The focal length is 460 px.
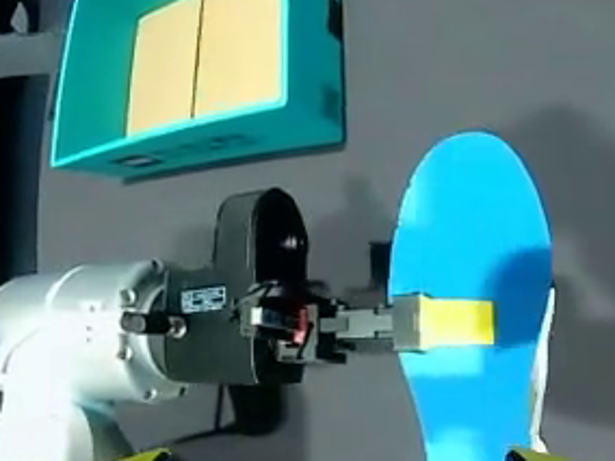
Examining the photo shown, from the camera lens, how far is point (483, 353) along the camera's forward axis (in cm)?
21.4

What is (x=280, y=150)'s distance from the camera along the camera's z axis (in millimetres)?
559

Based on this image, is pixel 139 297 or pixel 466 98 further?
pixel 466 98

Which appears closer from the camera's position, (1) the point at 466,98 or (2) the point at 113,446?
(2) the point at 113,446

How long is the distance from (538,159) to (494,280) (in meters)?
0.265

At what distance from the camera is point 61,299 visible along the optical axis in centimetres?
27.5

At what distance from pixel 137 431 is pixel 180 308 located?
20.89 inches

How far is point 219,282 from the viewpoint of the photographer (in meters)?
0.241

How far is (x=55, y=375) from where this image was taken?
0.271 m

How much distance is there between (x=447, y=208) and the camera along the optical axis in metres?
0.246

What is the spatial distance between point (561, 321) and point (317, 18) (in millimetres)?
408

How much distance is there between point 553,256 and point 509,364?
0.253 m

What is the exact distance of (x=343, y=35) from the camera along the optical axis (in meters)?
0.532

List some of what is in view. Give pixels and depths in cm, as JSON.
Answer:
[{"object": "insole", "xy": [473, 410], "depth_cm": 21.1}]

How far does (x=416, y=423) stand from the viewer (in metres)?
0.463

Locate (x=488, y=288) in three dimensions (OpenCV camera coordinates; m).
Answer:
(0.093, 0.029, 0.223)

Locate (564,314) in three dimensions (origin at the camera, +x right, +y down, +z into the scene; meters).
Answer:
(0.257, 0.078, 0.404)
